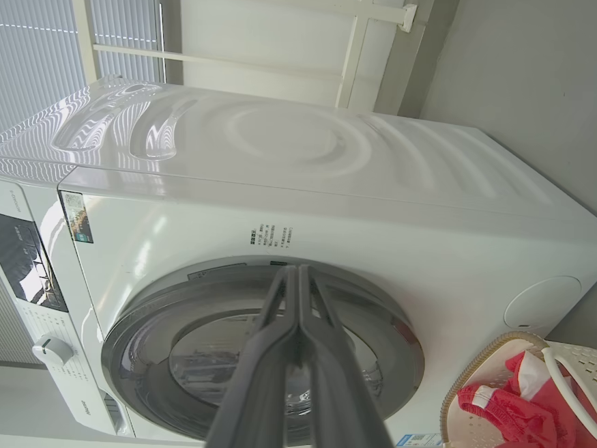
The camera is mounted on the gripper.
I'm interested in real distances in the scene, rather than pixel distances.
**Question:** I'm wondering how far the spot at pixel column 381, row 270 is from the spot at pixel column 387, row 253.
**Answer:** ~2.8 centimeters

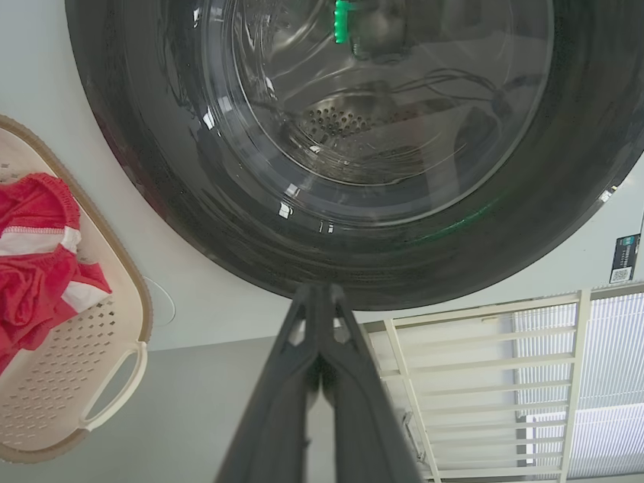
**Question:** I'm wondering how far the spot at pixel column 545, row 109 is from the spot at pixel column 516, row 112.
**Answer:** ~2.4 centimeters

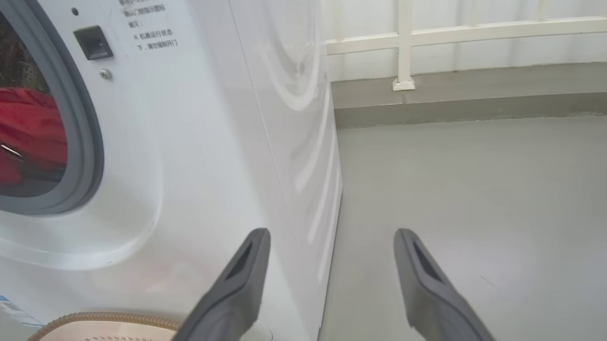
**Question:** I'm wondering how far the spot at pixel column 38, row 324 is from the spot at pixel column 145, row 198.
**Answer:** ~50.7 centimeters

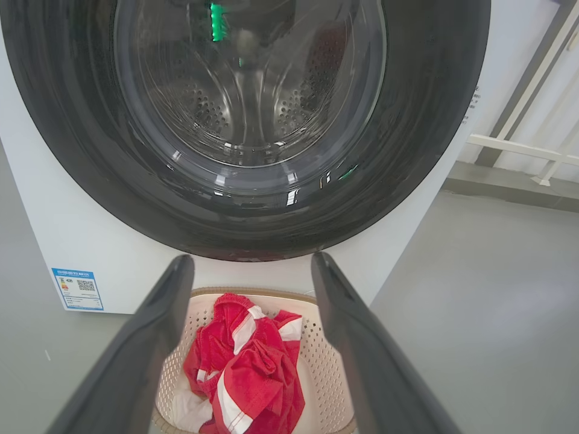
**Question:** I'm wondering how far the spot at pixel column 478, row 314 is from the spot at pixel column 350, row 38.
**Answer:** ~81.5 centimeters

